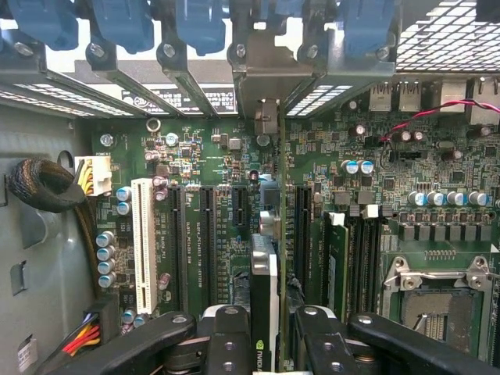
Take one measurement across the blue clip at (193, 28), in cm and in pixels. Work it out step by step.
Real size ~ 1.2 cm
Edges: (176, 28), (225, 28)
Size in pixels = 225 - 176 = 49 px
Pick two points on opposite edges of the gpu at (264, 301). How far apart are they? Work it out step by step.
Real size ~ 1.3 cm
Edges: (250, 302), (279, 301)
Size in pixels = sqrt((279 - 250)**2 + (302 - 301)**2) = 29 px
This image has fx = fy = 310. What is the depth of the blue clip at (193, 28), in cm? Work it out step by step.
Distance from the camera = focal length * real size / size in pixels = 310 * 1.2 / 49 = 7.6 cm
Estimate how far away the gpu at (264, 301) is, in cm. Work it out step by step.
Distance from the camera = focal length * real size / size in pixels = 310 * 1.3 / 29 = 13.9 cm
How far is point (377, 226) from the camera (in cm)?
20.2
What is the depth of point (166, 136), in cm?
19.7
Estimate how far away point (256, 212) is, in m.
0.202
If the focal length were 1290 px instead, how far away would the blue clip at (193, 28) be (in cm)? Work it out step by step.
Distance from the camera = focal length * real size / size in pixels = 1290 * 1.2 / 49 = 31.6 cm
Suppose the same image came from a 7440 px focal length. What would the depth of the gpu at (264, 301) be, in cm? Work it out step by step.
Distance from the camera = focal length * real size / size in pixels = 7440 * 1.3 / 29 = 333.5 cm
